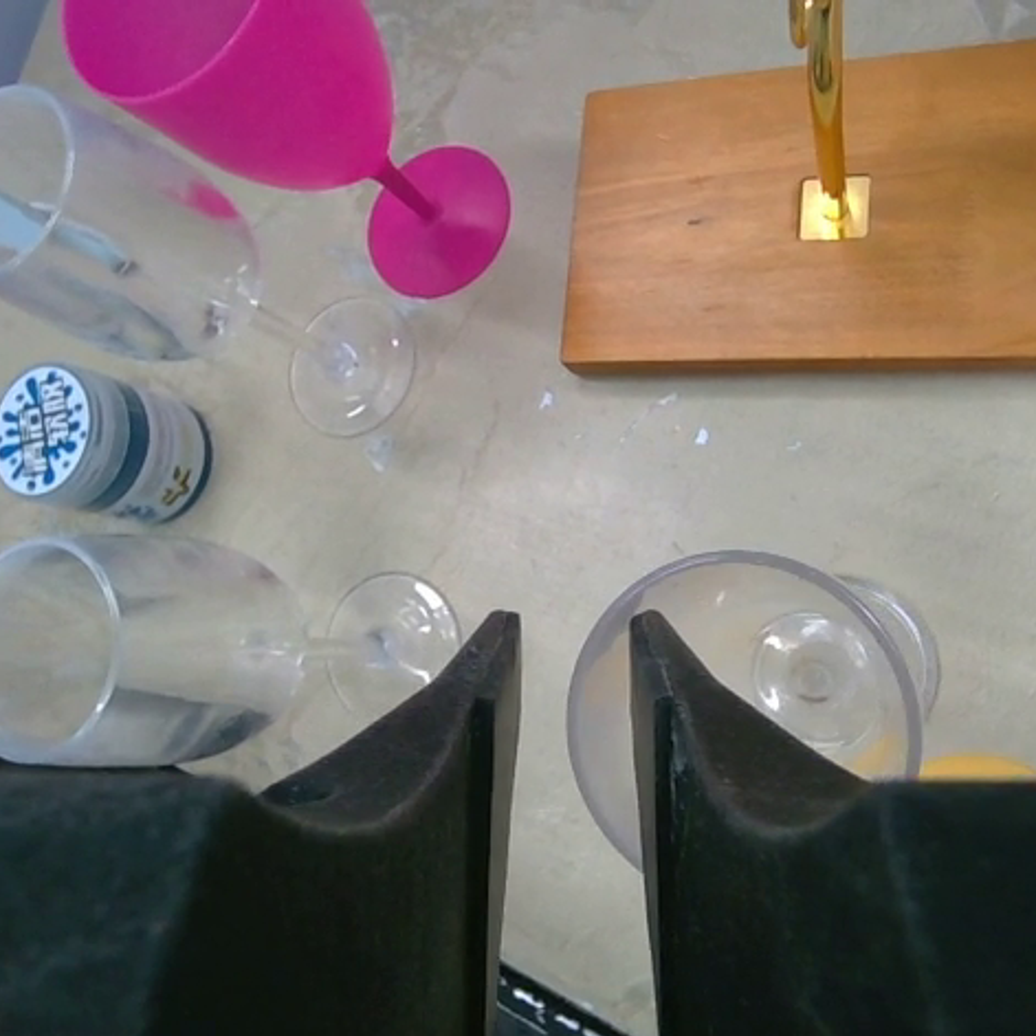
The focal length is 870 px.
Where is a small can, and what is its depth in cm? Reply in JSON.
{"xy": [91, 441], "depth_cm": 37.1}
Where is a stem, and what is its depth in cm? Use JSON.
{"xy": [388, 174], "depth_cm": 35.7}
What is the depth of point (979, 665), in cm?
30.9
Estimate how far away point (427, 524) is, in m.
0.389
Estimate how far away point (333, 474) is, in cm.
40.9
